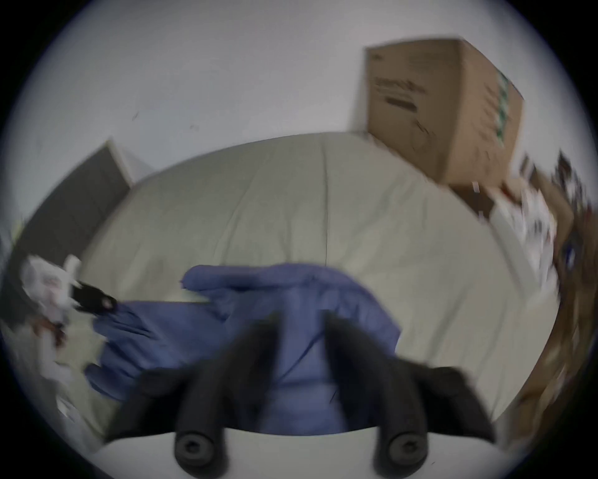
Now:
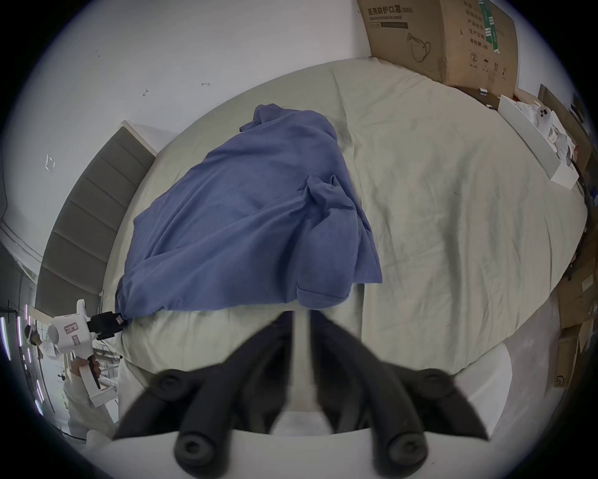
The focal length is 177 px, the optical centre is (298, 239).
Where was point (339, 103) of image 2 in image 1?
[324, 218]
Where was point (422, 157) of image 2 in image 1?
[399, 332]
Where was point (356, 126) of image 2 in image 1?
[336, 271]
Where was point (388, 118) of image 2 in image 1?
[375, 261]
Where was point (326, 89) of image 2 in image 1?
[314, 183]
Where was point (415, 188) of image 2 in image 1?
hidden
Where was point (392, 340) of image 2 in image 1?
out of view
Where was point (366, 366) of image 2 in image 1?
on the gripper
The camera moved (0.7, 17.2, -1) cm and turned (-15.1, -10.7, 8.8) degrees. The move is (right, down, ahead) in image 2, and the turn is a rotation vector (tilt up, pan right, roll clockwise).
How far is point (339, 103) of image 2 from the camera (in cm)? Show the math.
Same point in image 1: (324, 218)
Lens distortion: too large to triangulate
Depth ≈ 32.6 cm
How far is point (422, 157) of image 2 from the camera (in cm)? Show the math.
Same point in image 1: (399, 332)
Lens distortion: too large to triangulate
Depth ≈ 20.1 cm
